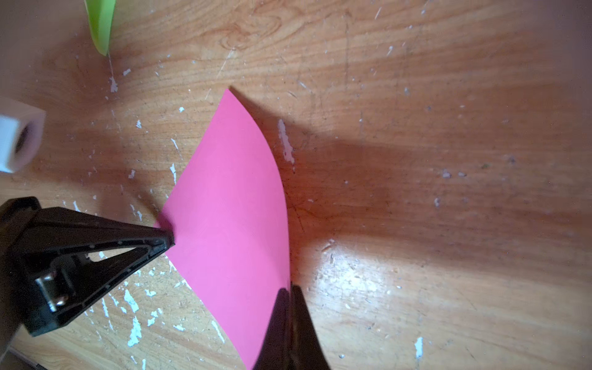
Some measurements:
Prompt: What's the depth to the paper near (x=230, y=218)? (Unit: mm)
Response: 156 millimetres.

Prompt: Check whether the distance from the camera to point (x=519, y=90) exceeds 50 millimetres.
Response: Yes.

Prompt: From the camera's point of view, is point (x=191, y=139) or point (x=68, y=175) farther away?
Response: Point (x=68, y=175).

